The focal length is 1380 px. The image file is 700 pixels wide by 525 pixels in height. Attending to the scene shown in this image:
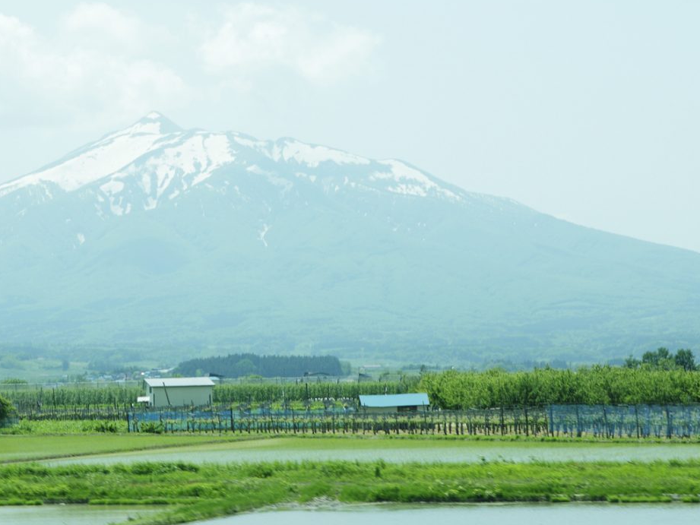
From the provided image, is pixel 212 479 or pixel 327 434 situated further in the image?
pixel 327 434

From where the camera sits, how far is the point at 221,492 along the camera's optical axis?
3155cm

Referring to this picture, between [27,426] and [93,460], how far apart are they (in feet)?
89.5

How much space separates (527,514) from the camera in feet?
93.3

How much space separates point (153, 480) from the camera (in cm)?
3365

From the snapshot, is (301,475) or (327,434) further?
(327,434)

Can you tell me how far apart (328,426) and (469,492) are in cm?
3770

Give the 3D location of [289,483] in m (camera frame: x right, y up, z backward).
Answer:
(-1.46, -5.20, -33.00)

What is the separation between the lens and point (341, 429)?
6724cm

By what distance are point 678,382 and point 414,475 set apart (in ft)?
142

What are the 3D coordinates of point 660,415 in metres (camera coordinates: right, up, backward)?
(12.59, -6.20, -58.89)

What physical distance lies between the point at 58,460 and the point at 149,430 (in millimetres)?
23294

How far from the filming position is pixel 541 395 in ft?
250

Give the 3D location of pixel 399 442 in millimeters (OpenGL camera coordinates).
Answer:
(1849, -6931, -54507)

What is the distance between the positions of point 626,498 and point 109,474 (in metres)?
13.2

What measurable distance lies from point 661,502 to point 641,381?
1789 inches

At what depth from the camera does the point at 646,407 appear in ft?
195

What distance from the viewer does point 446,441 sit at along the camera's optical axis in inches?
2133

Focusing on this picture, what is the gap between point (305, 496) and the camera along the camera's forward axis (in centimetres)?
3109

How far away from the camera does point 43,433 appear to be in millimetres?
64236
